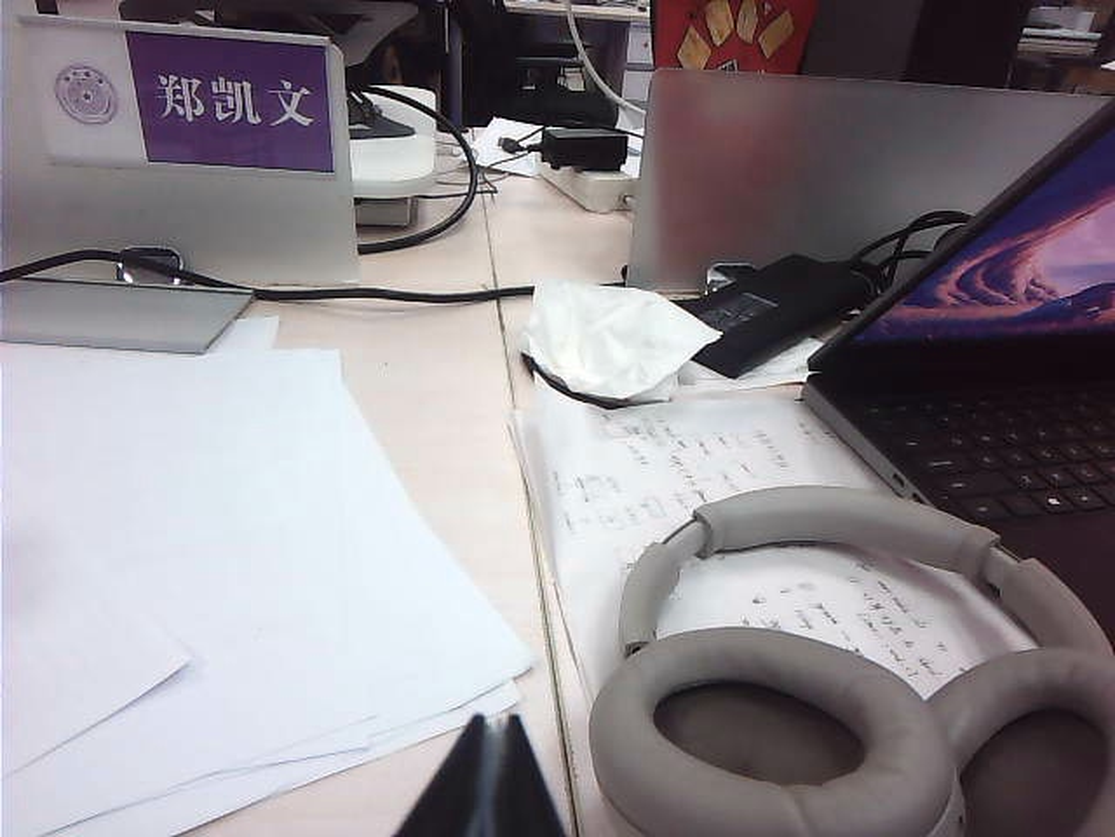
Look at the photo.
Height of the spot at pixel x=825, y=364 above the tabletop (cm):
3.3
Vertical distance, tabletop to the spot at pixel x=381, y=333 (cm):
0.0
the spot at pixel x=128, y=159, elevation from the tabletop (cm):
8.5
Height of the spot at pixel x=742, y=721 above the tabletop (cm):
3.6
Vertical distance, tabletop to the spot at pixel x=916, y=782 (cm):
6.6
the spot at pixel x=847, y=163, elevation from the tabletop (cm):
11.4
